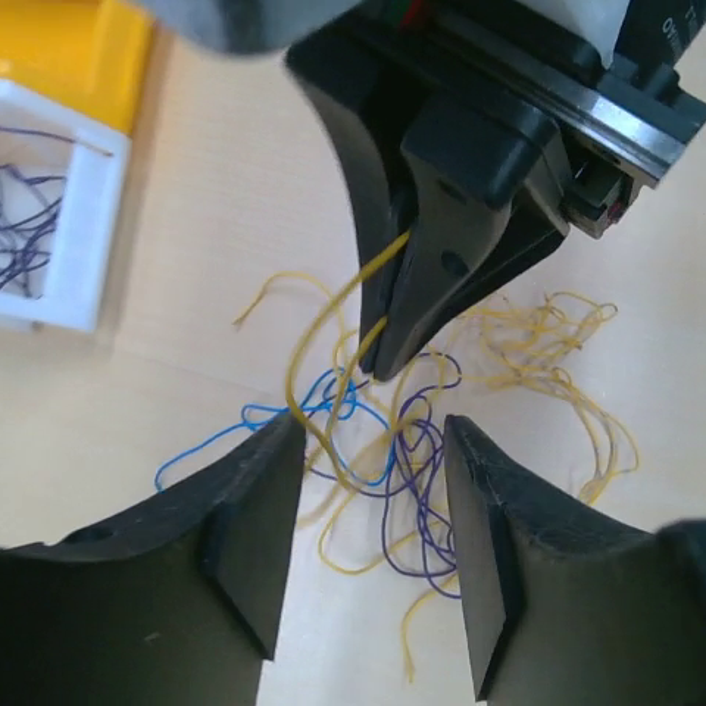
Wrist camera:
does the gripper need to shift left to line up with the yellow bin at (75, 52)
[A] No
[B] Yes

B

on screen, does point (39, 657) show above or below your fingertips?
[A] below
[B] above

A

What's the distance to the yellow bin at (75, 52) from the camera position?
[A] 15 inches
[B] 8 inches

A

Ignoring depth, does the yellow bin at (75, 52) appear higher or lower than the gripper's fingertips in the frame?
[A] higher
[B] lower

A

